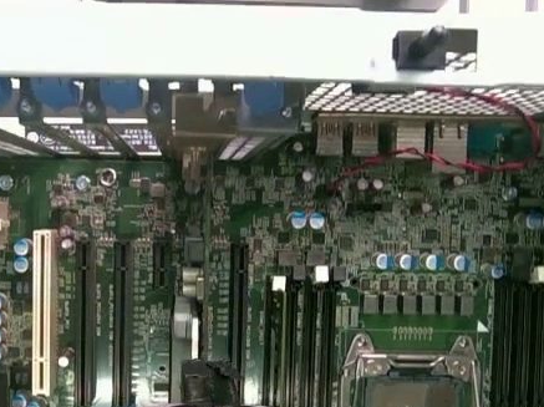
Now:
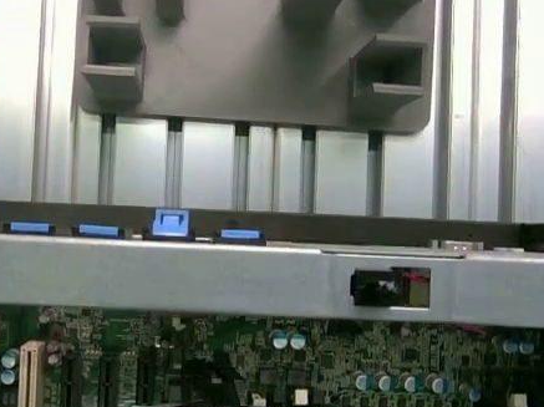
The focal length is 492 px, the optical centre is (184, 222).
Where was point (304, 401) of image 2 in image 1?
[325, 278]
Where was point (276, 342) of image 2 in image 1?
[295, 222]
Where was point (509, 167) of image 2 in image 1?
hidden
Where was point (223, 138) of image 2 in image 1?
hidden
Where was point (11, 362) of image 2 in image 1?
[24, 249]
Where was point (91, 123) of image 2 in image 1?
hidden
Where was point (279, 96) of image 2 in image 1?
out of view
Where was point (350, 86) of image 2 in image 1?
out of view
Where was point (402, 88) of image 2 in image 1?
out of view
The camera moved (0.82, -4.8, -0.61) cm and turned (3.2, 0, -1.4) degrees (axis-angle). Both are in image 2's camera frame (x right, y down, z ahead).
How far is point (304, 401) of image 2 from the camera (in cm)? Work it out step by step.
Match in image 1: (325, 278)
Lens distortion: small
Without the rotation = (325, 278) rotated by (-3.2, 0, 1.4) degrees = (324, 310)
Shift in y = 310 − 401 = -91 px
Pixels from centre = 310 − 222 = 88 px
Depth = (focal length × move down − pixels from centre × move ahead) ÷ shift = (492 × (-4.8) − 88 × (-0.61)) ÷ (-91) = (-2361.6 − (-53.68)) ÷ (-91) = -2307.92 ÷ (-91) = 25.4 cm
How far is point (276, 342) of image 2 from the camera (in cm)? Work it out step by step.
Match in image 1: (295, 222)
Lens distortion: small
Without the rotation = (295, 222) rotated by (-3.2, 0, 1.4) degrees = (295, 252)
Shift in y = 252 − 342 = -90 px
Pixels from centre = 252 − 222 = 30 px
Depth = (focal length × move down − pixels from centre × move ahead) ÷ shift = (492 × (-4.8) − 30 × (-0.61)) ÷ (-90) = (-2361.6 − (-18.3)) ÷ (-90) = -2343.3 ÷ (-90) = 26.0 cm
